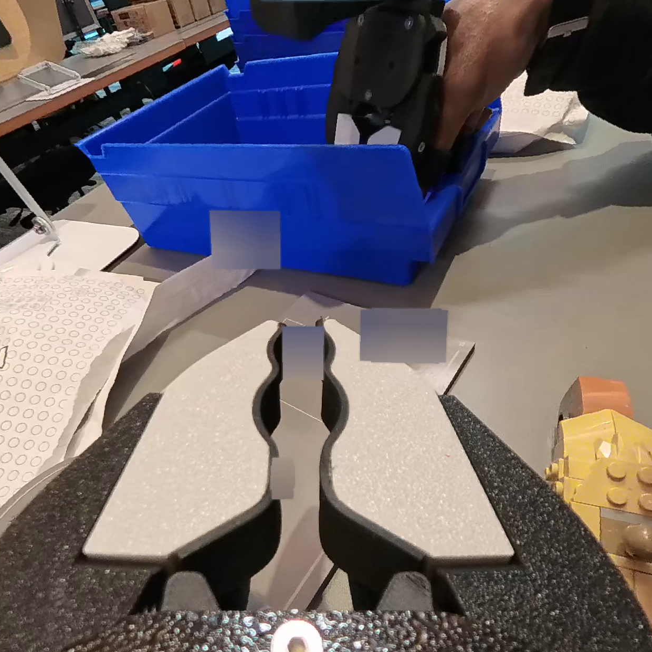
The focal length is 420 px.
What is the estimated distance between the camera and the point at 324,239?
1.011 feet

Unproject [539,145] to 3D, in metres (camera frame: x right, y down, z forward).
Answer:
(0.208, -0.176, 0.446)

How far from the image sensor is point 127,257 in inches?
16.14

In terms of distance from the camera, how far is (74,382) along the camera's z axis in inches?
9.84

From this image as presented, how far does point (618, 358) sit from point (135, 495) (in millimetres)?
256

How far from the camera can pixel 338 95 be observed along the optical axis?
31.0cm

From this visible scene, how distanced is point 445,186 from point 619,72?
0.399ft

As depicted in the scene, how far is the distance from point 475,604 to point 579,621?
13 mm

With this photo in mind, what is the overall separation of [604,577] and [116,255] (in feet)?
1.440

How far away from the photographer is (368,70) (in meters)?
0.282

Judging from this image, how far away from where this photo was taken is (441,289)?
0.997ft

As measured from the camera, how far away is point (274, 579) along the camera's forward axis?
0.560ft

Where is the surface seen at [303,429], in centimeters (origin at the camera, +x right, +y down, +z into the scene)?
(-1.3, 5.7, 22.7)

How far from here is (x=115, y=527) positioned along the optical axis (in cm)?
6.2

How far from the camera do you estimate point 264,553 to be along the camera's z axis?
0.232ft

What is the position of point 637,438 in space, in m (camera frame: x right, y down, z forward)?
(0.106, 0.039, 0.149)
